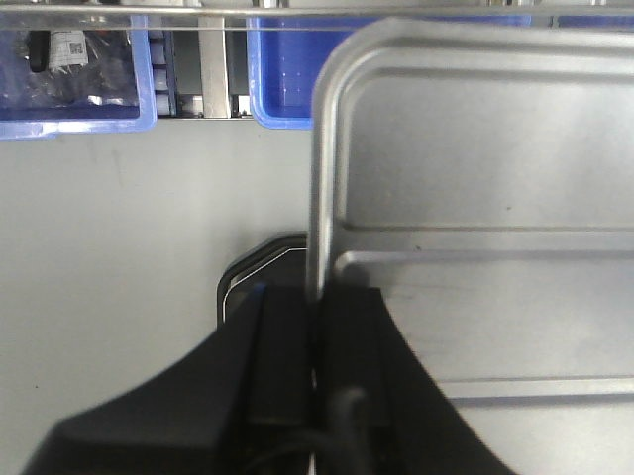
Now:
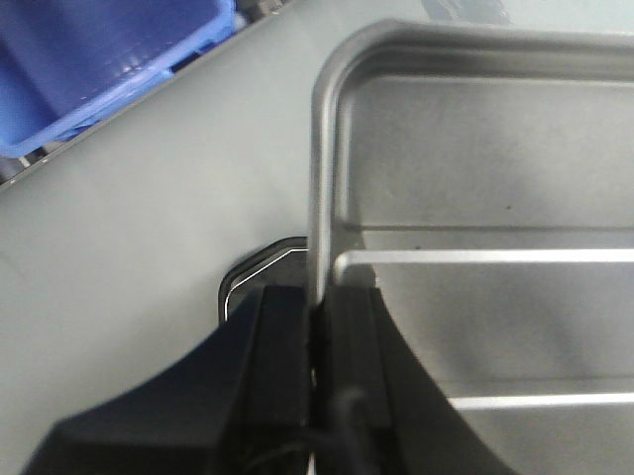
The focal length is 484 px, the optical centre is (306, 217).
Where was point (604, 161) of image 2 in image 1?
[605, 163]
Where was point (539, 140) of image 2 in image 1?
[540, 141]
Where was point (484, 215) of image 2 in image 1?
[485, 216]
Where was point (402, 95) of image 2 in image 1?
[403, 96]
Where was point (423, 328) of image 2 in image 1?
[423, 329]
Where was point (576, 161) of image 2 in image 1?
[577, 163]
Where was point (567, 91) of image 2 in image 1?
[568, 92]
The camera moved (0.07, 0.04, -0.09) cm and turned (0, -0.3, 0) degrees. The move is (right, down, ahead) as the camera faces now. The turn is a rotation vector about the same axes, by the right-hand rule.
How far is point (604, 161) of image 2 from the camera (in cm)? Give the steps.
In image 1: (605, 163)
Lens distortion: small
Without the rotation = (605, 163) rotated by (0, 0.3, 0) degrees = (609, 163)
Disparity in x = 609 − 604 = 5 px, too small to triangulate
Estimated depth ≈ 12.7 cm
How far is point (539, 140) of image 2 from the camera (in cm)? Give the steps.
In image 1: (540, 141)
Lens distortion: small
Without the rotation = (540, 141) rotated by (0, 0.3, 0) degrees = (543, 141)
Disparity in x = 543 − 539 = 4 px, too small to triangulate
Estimated depth ≈ 12.2 cm
